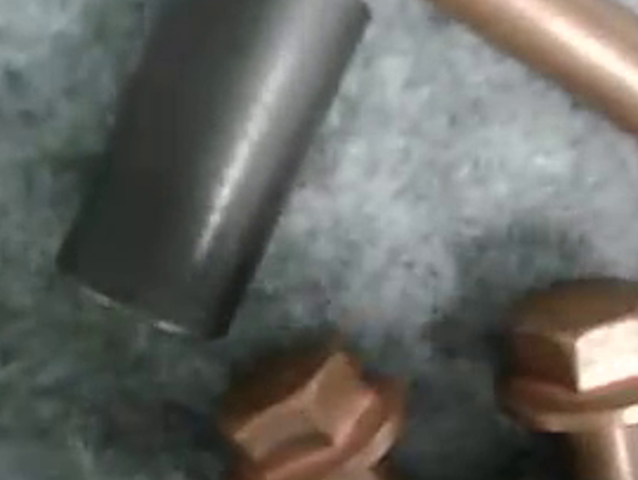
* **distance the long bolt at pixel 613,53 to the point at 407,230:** 3 cm
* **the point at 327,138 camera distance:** 11 cm
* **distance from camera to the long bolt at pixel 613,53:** 11 cm
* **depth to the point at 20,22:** 11 cm
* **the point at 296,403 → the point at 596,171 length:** 4 cm
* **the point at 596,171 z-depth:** 11 cm
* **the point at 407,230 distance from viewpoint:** 11 cm
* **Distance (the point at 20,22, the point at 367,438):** 5 cm
